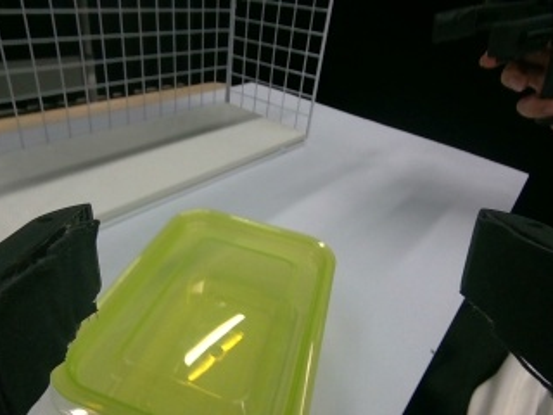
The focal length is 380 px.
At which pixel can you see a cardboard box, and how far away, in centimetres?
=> No cardboard box visible.
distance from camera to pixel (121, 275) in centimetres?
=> 25.2
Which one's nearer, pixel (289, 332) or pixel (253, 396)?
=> pixel (253, 396)
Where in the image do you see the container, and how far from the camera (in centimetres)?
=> (208, 319), 24.4 centimetres
